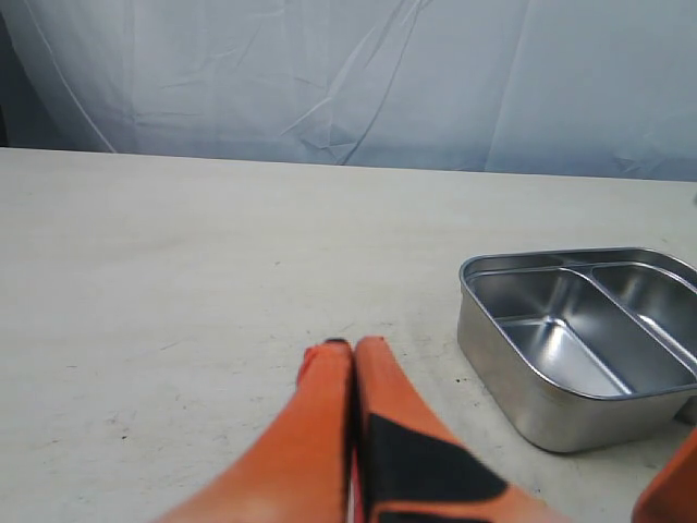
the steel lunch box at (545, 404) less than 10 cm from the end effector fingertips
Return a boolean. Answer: False
